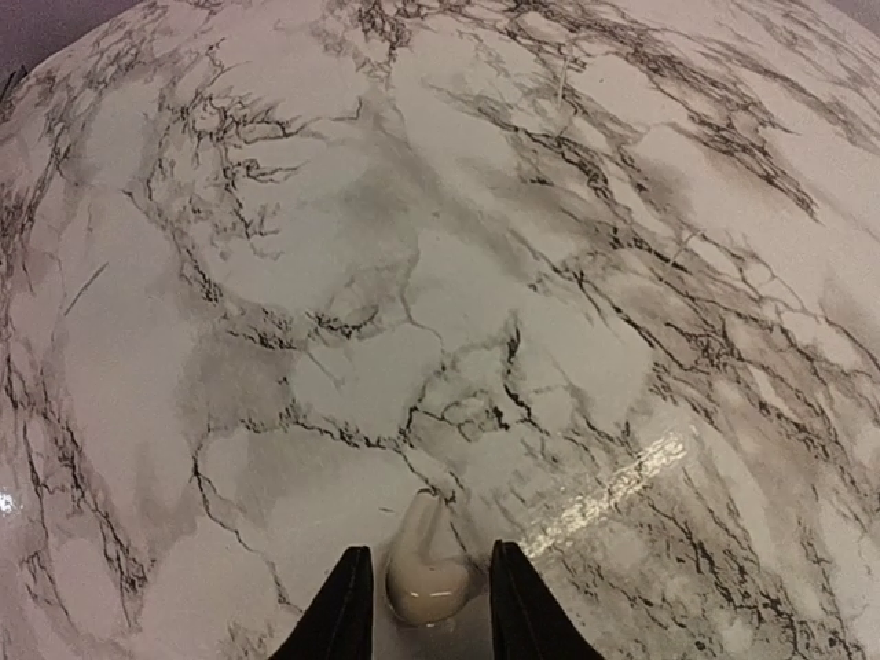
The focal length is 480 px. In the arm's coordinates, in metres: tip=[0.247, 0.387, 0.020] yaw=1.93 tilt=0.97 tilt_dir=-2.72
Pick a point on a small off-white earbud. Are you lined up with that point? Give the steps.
Small off-white earbud: at (429, 590)
Spot straight below the gripper: (436, 567)
Gap right in the picture ≈ -0.001 m
Gap up in the picture ≈ -0.005 m
Picture right, in the arm's axes = (cos(yaw), sin(yaw)) = (cos(1.93), sin(1.93)) = (-0.352, 0.936)
Picture up, in the arm's axes = (-sin(yaw), cos(yaw)) = (-0.936, -0.352)
Move = gap right * picture right + gap up * picture up = -0.001 * (-0.352, 0.936) + (-0.005) * (-0.936, -0.352) = (0.005, 0.001) m
Target = tip + move = (0.247, 0.387) + (0.005, 0.001) = (0.252, 0.388) m
Distance to move = sqrt(0.005^2 + 0.001^2) = 0.005 m
Lined up (within 0.02 m)? 0.005 < 0.02, so yes
